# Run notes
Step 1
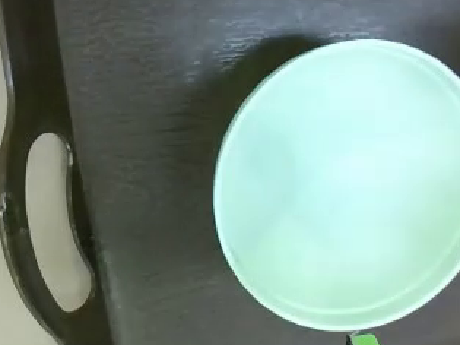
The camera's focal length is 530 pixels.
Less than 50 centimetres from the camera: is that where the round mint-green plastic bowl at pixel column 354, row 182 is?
Yes.

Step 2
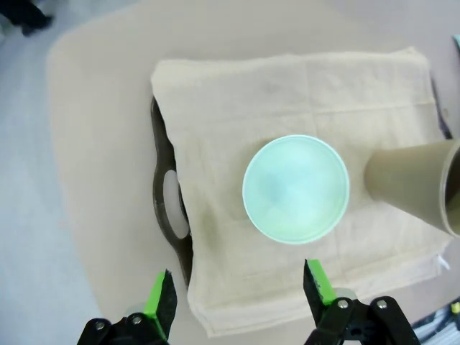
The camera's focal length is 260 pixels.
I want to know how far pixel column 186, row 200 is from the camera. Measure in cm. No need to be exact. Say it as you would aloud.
Thirty-two centimetres.

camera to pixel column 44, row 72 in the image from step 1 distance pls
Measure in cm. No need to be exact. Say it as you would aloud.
Twenty-one centimetres.

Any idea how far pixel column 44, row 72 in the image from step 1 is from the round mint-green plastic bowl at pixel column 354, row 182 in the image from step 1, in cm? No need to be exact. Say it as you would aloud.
Fifteen centimetres.

